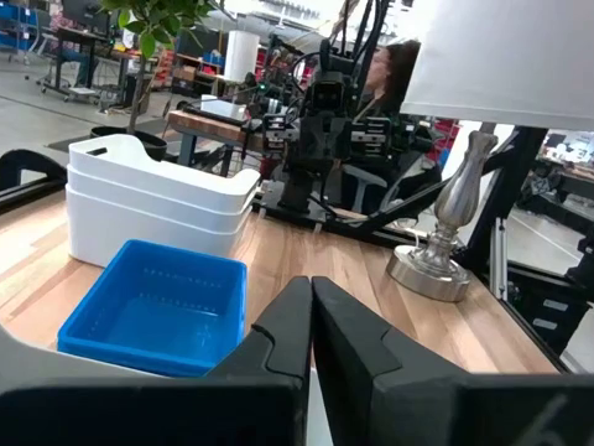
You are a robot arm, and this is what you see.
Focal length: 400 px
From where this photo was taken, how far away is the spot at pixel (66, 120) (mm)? around 4732 mm
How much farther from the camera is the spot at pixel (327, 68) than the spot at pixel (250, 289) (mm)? around 134 mm
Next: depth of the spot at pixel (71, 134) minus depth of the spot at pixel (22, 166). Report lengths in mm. around 3624 mm
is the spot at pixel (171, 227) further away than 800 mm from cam nope
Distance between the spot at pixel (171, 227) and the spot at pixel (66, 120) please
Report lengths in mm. around 5208 mm
